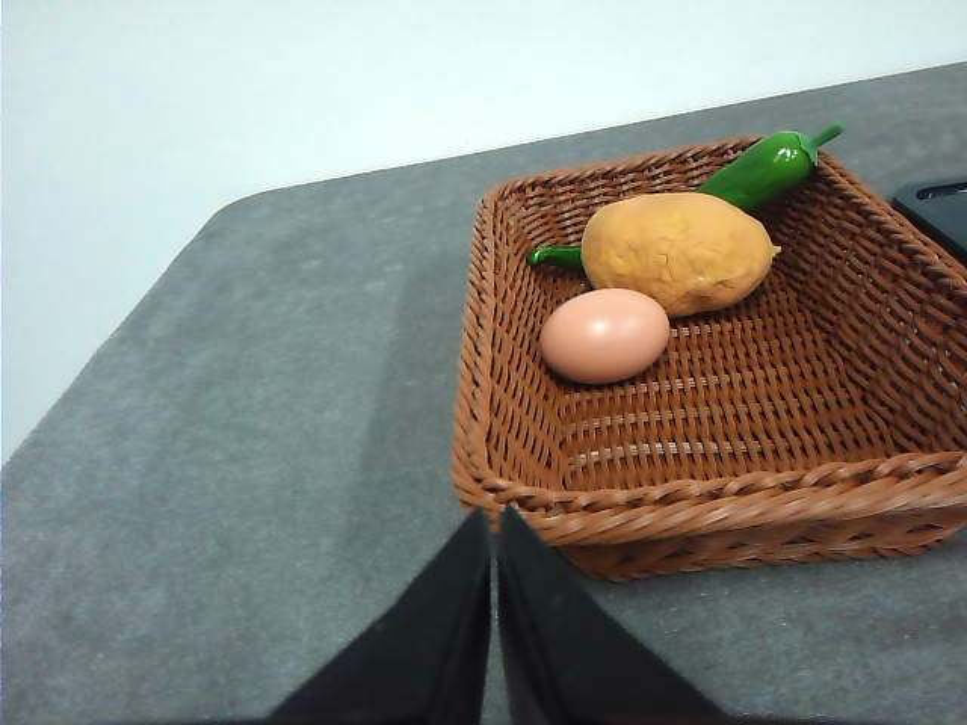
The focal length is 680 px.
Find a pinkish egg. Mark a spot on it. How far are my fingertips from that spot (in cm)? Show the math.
Where the fingertips would meet: pixel (500, 527), depth ≈ 12.3 cm
Pinkish egg: pixel (605, 334), depth ≈ 29.8 cm
Forward = object depth − fingertip depth = 29.8 − 12.3 = 17.5 cm
Right of the fingertips ≈ 4.7 cm
Down from the fingertips ≈ -4.2 cm
Straight-line distance = √(forward² + right² + down²) = √(17.5² + 4.7² + (-4.2)²) = 18.6 cm
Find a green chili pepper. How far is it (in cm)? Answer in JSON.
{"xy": [769, 168], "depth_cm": 36.1}
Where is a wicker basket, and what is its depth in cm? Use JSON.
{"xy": [499, 455], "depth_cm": 23.2}
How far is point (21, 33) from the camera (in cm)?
62.0
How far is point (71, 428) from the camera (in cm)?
39.5
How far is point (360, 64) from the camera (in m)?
0.65
